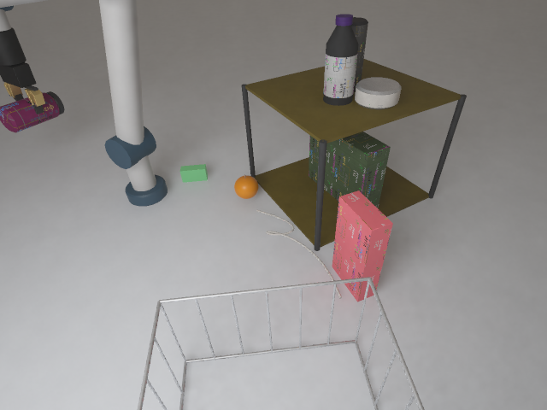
* **more distant of the can at [377, 93] / the jar at [27, 114]:** the jar
* **Distance (the can at [377, 93], pixel [345, 179]):** 8.5 inches
* **distance the box at [352, 166] to the jar at [27, 114]:** 33.4 inches
* **distance camera to the box at [352, 166]:** 29.2 inches
* **the block at [194, 172] depth (from camera):** 36.6 inches
* **farther from camera (pixel [345, 179] vs pixel [282, 397]):** pixel [345, 179]
* **camera depth of pixel [52, 272]:** 28.0 inches
